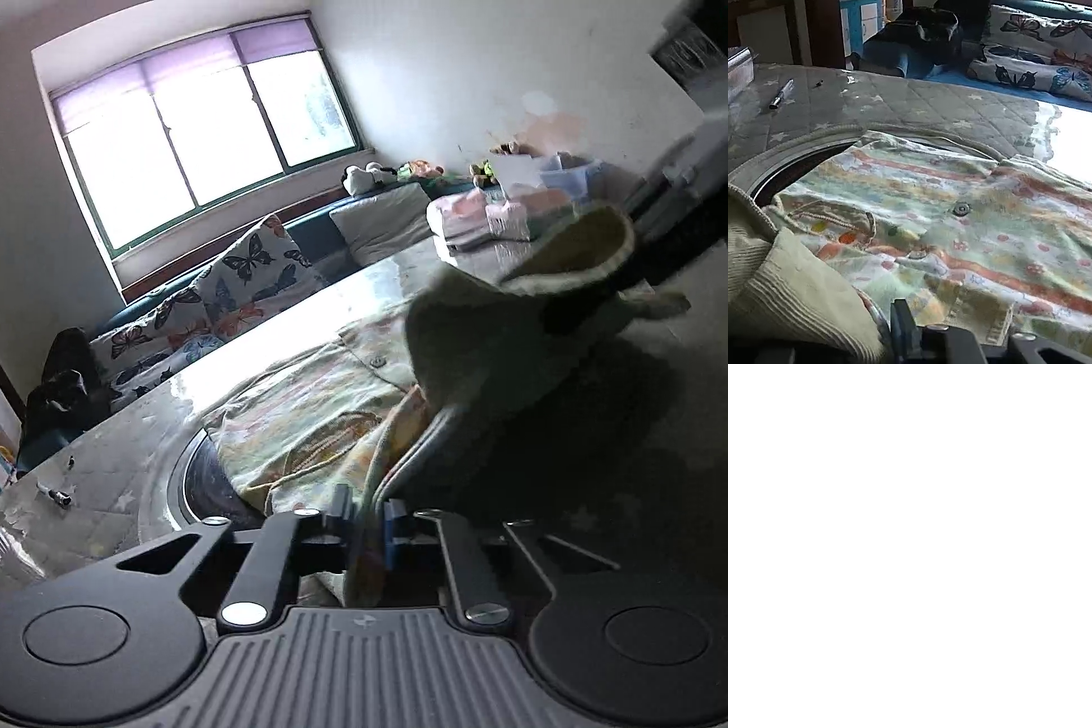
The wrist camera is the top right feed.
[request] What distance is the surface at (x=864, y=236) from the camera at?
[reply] 31.0 centimeters
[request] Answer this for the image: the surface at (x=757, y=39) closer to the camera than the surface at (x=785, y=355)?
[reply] no
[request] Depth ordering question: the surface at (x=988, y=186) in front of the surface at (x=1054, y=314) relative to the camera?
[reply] no
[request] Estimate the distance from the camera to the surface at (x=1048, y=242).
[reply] 29.6 centimeters
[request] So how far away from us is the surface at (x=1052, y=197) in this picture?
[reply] 35.2 centimeters
